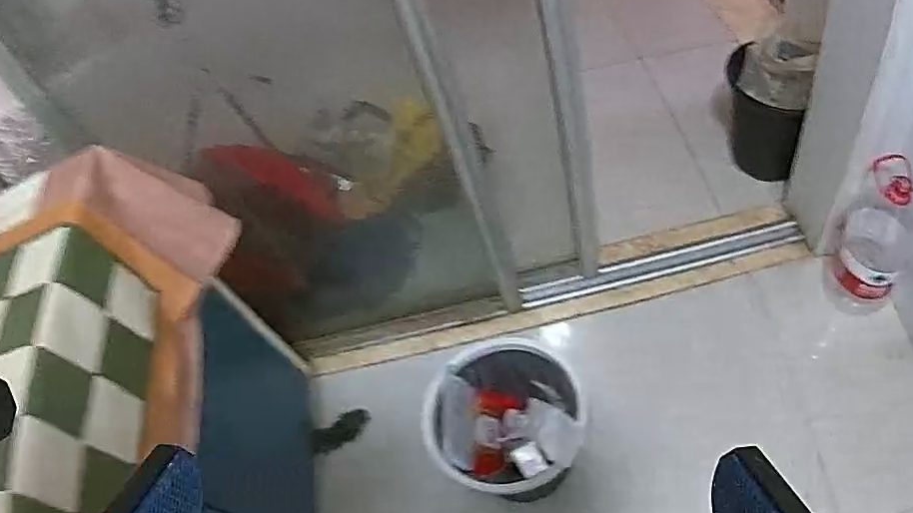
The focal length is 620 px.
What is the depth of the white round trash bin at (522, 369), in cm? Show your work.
Actual span ≈ 25.7 cm
Edges: (426, 391), (582, 443)
Span in pixels = √((582 − 426)² + (443 − 391)²) = 164 px
Distance from the camera = focal length × actual span / span in pixels = 620 × 25.7 / 164 = 97.2 cm
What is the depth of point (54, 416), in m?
0.50
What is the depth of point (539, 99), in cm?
90.3
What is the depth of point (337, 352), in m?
1.34
